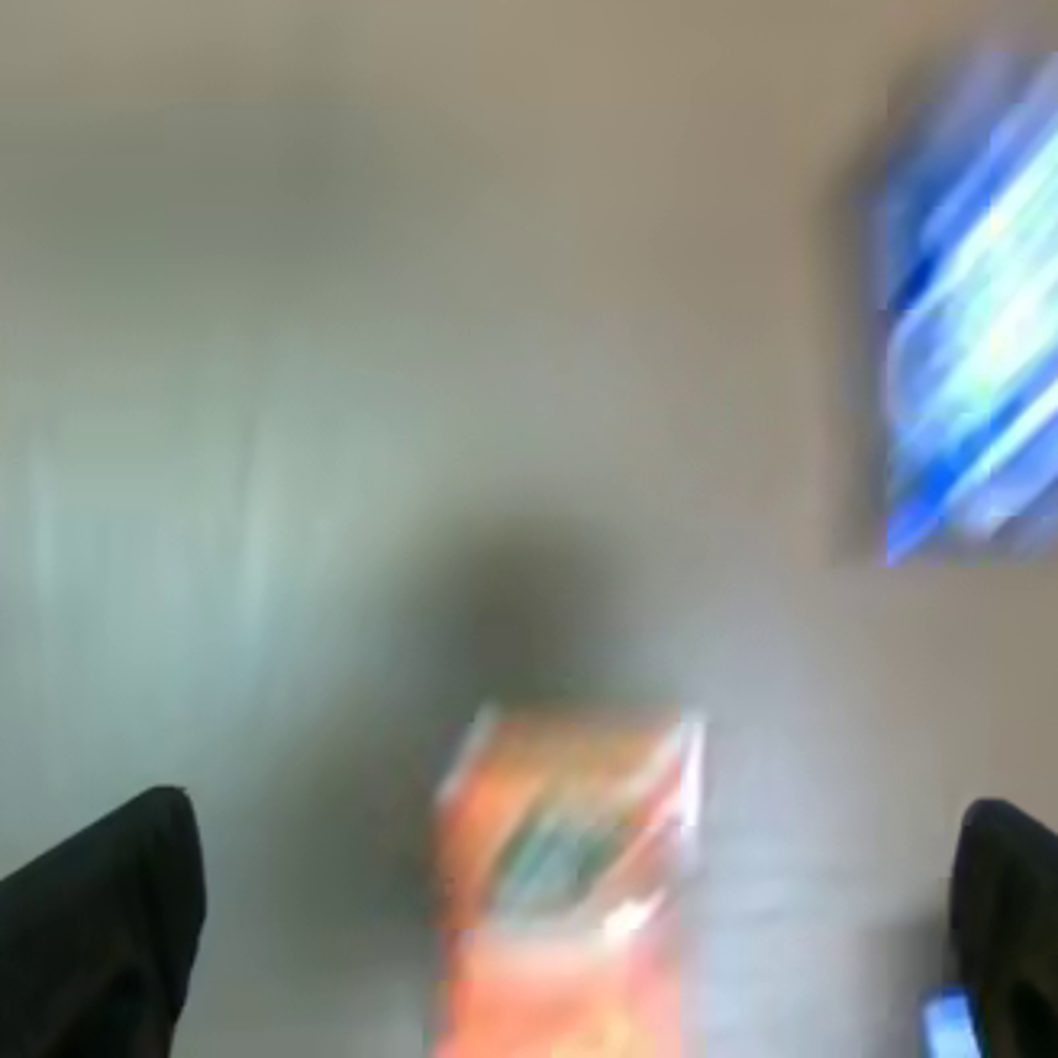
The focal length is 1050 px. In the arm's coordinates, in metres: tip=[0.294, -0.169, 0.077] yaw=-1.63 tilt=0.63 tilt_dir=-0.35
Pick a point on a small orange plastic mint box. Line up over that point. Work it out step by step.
Small orange plastic mint box: at (566, 801)
Going straight down, the gripper lands at: (485, 749)
Offset right in the picture: about 0.015 m
Offset up in the picture: about -0.009 m
Picture right, in the arm's axes = (cos(yaw), sin(yaw)) = (cos(-1.63), sin(-1.63)) = (-0.059, -0.998)
Picture up, in the arm's axes = (-sin(yaw), cos(yaw)) = (0.998, -0.059)
Move = offset right * picture right + offset up * picture up = 0.015 * (-0.059, -0.998) + (-0.009) * (0.998, -0.059) = (-0.010, -0.014) m
New position = tip + move = (0.294, -0.169) + (-0.010, -0.014) = (0.284, -0.183) m
Distance to move = sqrt((-0.010)^2 + (-0.014)^2) = 0.017 m
Lined up to begin with (within 0.02 m)? 0.017 < 0.02, so yes
